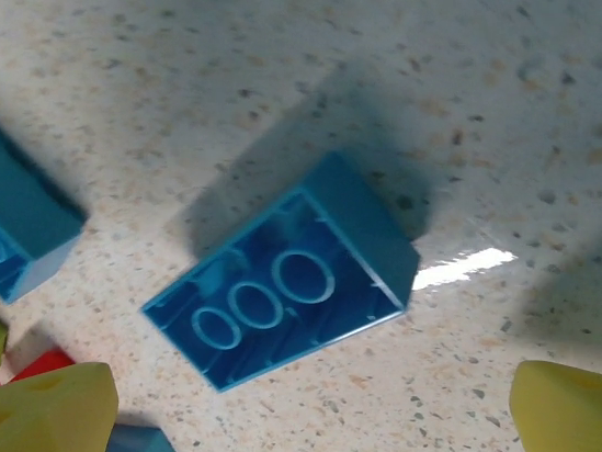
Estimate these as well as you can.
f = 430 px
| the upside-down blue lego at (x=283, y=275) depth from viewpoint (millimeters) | 91 |
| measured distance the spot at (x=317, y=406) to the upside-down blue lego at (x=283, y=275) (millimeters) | 70 |
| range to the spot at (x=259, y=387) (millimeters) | 148 |
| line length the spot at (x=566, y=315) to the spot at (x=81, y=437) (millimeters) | 103 |
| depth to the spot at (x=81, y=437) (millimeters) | 82 |
